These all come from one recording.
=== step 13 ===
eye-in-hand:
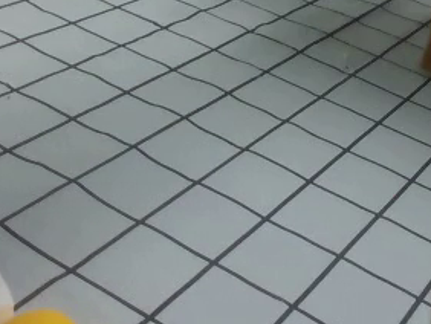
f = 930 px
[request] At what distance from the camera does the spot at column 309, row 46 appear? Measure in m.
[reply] The camera is 0.644 meters from the spot at column 309, row 46.
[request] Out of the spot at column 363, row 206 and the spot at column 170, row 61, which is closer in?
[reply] The closer one is the spot at column 363, row 206.
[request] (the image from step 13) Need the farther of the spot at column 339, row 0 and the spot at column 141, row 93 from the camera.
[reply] It would be the spot at column 339, row 0.
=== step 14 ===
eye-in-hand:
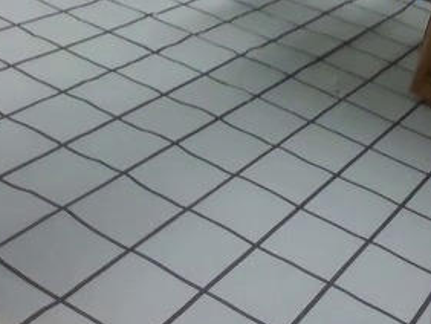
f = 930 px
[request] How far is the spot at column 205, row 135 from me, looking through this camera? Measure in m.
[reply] It's roughly 0.533 meters from the lens.
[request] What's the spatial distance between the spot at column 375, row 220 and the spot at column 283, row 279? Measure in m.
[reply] ~0.084 meters
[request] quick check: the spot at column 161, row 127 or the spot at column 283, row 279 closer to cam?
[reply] Pretty sure it's the spot at column 283, row 279.
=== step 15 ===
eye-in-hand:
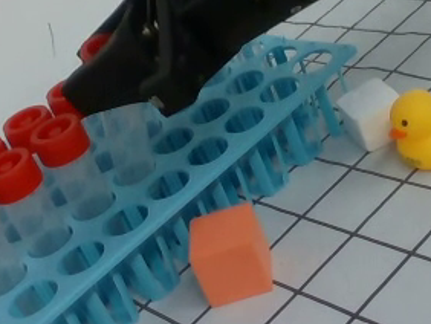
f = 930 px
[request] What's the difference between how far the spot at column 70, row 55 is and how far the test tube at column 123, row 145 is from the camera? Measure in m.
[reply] About 0.194 meters further away.
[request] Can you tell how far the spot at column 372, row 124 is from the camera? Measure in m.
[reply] Around 0.551 meters.
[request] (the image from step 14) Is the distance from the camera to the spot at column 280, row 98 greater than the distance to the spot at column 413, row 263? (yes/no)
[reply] Yes
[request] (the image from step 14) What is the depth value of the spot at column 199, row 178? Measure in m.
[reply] The camera is 0.488 meters from the spot at column 199, row 178.
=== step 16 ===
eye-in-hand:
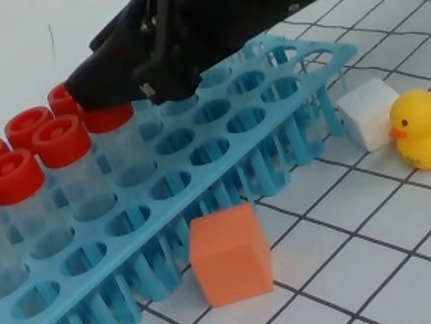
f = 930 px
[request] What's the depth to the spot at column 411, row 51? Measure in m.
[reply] The camera is 0.645 meters from the spot at column 411, row 51.
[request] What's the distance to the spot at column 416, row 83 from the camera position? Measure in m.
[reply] The camera is 0.606 meters from the spot at column 416, row 83.
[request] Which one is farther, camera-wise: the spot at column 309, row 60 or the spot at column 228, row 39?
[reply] It would be the spot at column 309, row 60.
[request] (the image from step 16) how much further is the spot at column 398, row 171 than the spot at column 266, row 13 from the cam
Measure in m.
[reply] About 0.074 meters further away.
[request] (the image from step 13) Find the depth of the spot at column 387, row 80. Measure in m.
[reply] Roughly 0.617 meters from the viewpoint.
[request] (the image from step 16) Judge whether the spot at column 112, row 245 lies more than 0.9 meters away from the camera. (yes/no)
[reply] No
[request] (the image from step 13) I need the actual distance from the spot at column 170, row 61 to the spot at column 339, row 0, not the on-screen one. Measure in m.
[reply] Best guess: 0.221 meters.
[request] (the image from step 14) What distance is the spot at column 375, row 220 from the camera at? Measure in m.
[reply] About 0.486 meters.
